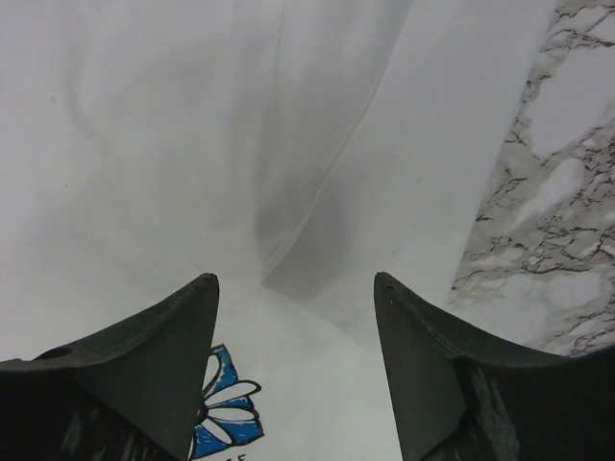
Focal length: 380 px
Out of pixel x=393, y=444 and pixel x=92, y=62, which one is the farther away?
pixel x=393, y=444
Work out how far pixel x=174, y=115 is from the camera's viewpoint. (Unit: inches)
roughly 6.3 in
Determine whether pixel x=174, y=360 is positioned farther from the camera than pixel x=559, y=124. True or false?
false
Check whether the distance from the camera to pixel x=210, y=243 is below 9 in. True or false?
true
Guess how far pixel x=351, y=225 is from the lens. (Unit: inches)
roughly 7.2 in
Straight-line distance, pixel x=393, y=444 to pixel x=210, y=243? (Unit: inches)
roughly 6.8 in
